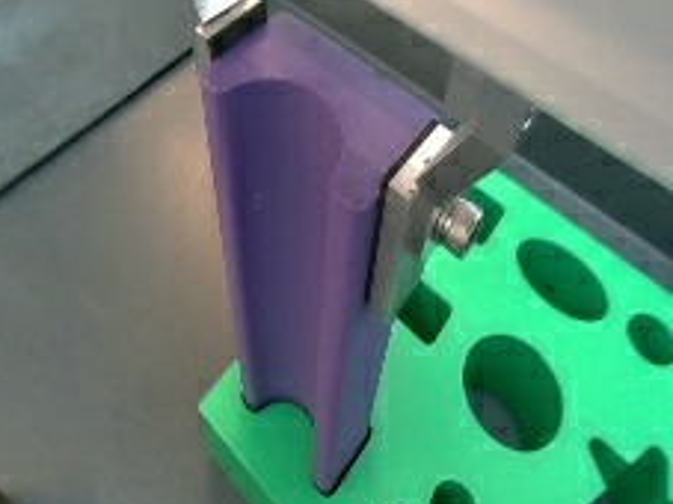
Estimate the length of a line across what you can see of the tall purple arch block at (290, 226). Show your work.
True size: about 14.3 cm
Edge pixels: (253, 406), (329, 44)
Size in pixels = sqrt((329 - 253)^2 + (406 - 44)^2) = 370 px
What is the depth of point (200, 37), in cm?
12.5
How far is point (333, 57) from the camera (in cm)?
12.5
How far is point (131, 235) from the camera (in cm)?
35.5
